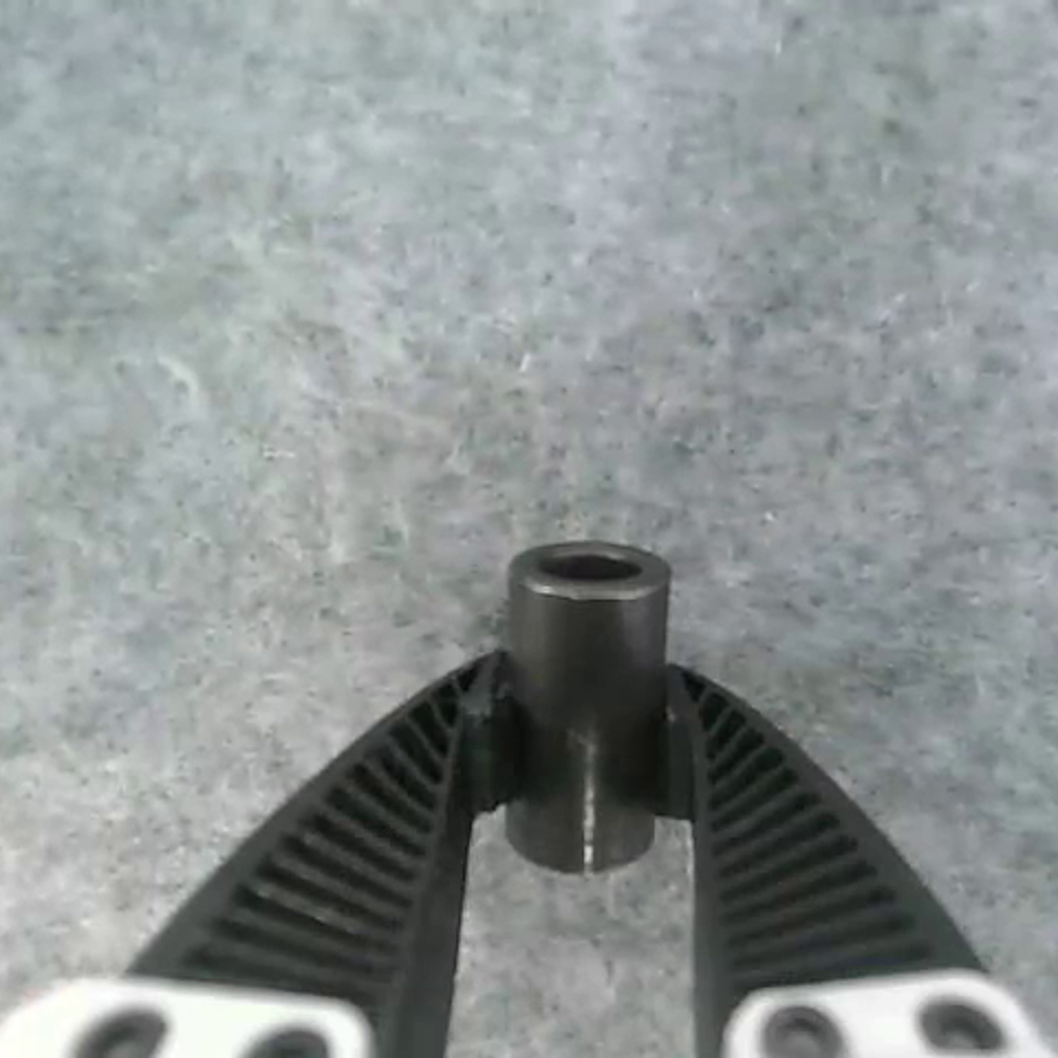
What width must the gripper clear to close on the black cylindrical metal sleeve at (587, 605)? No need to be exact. Best guess: 2 cm.
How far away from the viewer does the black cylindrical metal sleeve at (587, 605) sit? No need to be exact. I'd say 11 cm.
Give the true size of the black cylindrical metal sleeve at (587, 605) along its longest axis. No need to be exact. It measures roughly 4 cm.
